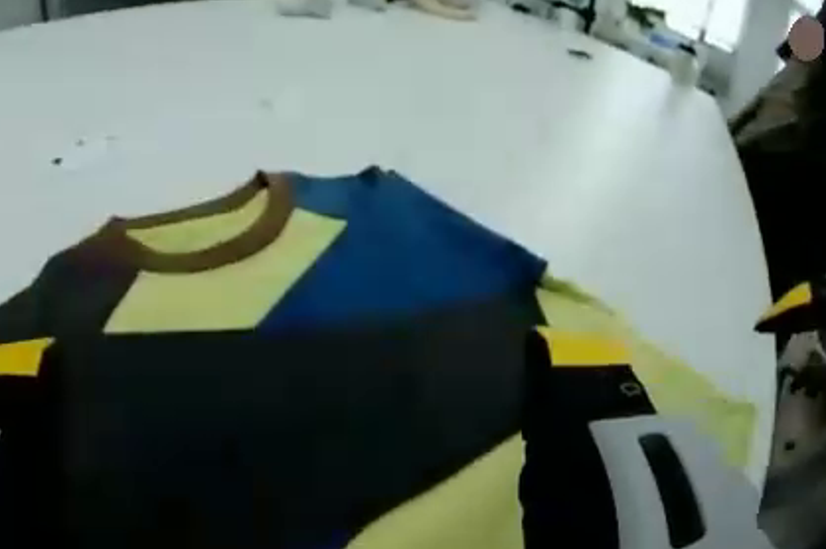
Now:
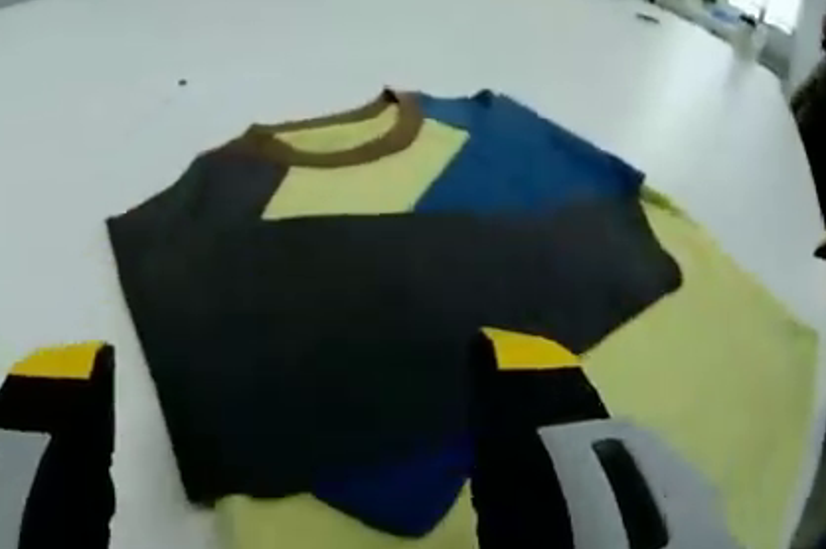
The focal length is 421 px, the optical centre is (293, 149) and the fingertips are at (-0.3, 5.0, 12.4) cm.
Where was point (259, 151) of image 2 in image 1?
[113, 251]
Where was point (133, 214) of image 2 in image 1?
out of view
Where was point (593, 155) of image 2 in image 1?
[489, 241]
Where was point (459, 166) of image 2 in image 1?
[326, 266]
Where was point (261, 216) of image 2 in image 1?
[104, 330]
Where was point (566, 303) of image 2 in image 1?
[423, 429]
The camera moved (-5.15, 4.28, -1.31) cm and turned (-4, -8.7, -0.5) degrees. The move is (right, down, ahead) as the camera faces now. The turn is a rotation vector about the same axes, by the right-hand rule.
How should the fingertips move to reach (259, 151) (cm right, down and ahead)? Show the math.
Match in image 1: (113, 251)
Lens distortion: too large to triangulate
Estimated depth ≈ 26.5 cm
Right of the camera = (x - centre x) · depth / focal length = (259 - 293) · 26.5 / 421 = -2.1 cm
Down from the camera = (y - centre y) · depth / focal length = (151 - 149) · 26.5 / 421 = 0.1 cm
From the fingertips = (right, down, depth) - fingertips = (-2.1, 0.1, 26.5) - (-0.3, 5.0, 12.4) = (-1.8, -4.9, 14.1) cm
Would closing now pinch that exact spot? no
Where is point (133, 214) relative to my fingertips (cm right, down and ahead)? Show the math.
Match in image 1: out of view, so can't triangulate
Estimated depth ≈ 21.7 cm
Right of the camera ≈ -8.8 cm
Down from the camera ≈ 3.6 cm
From the fingertips = (right, down, depth) - fingertips = (-8.8, 3.6, 21.7) - (-0.3, 5.0, 12.4) = (-8.5, -1.4, 9.3) cm
Would closing now pinch that exact spot? no
